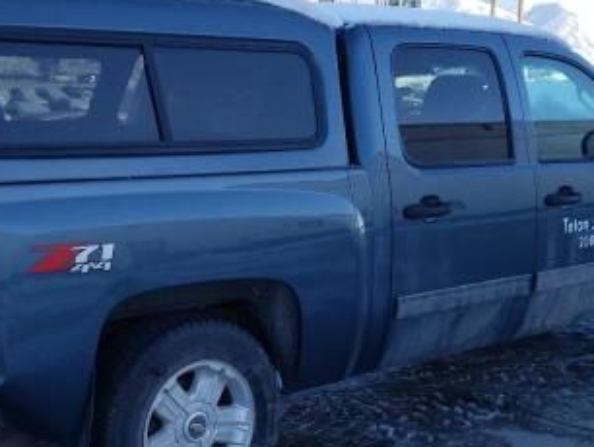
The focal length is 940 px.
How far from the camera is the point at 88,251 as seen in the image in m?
3.05

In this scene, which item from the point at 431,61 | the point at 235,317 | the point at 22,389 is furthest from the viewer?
the point at 431,61

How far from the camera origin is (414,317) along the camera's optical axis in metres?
4.28

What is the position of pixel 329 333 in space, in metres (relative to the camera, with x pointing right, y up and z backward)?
(0.13, -0.46, -3.91)

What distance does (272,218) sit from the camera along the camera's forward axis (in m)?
3.61

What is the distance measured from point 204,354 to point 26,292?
2.73ft

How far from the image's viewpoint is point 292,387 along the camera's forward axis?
398 cm

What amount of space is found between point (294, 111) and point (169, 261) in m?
0.93

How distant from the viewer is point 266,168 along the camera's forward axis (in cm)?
368

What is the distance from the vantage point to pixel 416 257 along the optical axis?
4.22 m

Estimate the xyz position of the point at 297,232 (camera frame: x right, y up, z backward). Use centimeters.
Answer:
(0, -4, -369)

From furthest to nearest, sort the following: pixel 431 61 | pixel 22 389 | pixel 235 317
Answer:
pixel 431 61 > pixel 235 317 > pixel 22 389

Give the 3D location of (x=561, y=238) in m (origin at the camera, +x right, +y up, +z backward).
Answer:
(1.36, -0.08, -4.99)

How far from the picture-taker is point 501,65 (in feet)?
15.7

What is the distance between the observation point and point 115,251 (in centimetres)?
312

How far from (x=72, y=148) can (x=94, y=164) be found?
9cm

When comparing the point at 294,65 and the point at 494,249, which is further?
the point at 494,249

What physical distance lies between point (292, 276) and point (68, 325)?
985 mm

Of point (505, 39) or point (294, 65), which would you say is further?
point (505, 39)

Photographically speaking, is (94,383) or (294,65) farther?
(294,65)

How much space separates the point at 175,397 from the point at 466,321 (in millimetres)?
1689

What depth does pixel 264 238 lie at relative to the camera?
3.58 meters

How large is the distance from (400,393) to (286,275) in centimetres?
188
